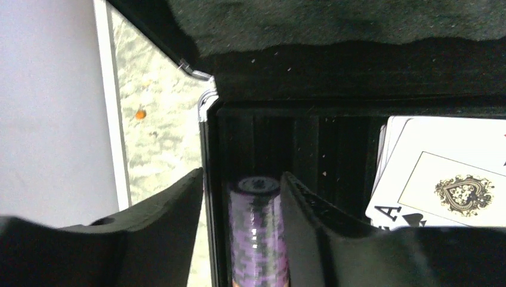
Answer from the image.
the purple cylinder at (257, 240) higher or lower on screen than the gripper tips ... lower
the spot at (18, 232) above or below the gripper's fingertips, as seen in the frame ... below
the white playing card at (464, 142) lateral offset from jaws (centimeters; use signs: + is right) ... +12
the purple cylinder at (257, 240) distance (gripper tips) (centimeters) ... 4
